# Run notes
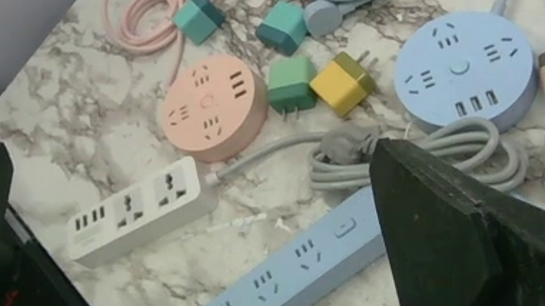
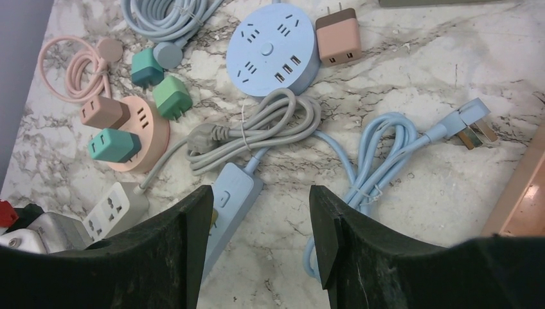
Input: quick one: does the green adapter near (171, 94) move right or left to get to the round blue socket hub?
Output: right
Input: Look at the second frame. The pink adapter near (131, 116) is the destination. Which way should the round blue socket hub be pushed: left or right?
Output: left
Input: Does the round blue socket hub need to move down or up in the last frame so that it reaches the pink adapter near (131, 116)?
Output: down
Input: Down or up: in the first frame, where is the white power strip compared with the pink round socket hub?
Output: down
